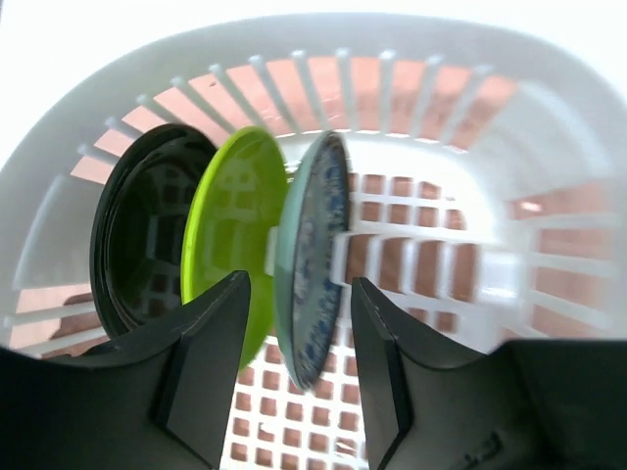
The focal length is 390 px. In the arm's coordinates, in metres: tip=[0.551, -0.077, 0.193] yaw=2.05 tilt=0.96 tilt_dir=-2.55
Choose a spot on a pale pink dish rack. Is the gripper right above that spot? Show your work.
Pale pink dish rack: at (411, 88)
Spot straight below the gripper: (329, 275)
Gap right in the picture ≈ 0.050 m
Gap up in the picture ≈ 0.103 m
Picture right, in the arm's axes = (cos(yaw), sin(yaw)) = (cos(2.05), sin(2.05)) = (-0.461, 0.887)
Picture up, in the arm's axes = (-sin(yaw), cos(yaw)) = (-0.887, -0.461)
Move = gap right × picture right + gap up × picture up = 0.050 × (-0.461, 0.887) + 0.103 × (-0.887, -0.461) = (-0.114, -0.003) m
Goal = tip + move = (0.551, -0.077) + (-0.114, -0.003) = (0.437, -0.080) m
Length of the move = √((-0.114)² + (-0.003)²) = 0.114 m
Lined up (within 0.02 m)? 0.114 ≥ 0.02, so no
